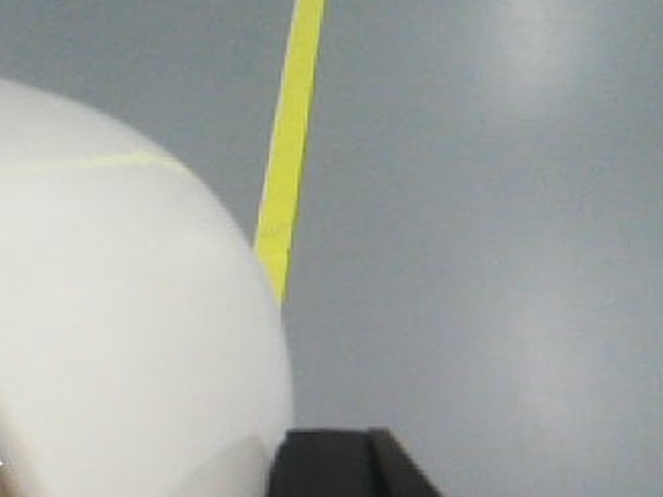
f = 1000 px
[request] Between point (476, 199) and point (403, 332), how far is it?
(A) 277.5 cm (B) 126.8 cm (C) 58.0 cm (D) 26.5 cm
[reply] (D)
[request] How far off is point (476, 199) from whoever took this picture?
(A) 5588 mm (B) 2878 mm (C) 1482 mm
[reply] (C)
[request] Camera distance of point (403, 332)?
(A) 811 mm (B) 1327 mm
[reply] (B)
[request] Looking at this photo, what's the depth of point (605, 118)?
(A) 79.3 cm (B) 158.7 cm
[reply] (B)
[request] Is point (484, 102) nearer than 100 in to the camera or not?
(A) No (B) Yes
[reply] (B)
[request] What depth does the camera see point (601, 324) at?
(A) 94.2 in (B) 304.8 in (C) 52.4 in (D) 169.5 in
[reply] (C)
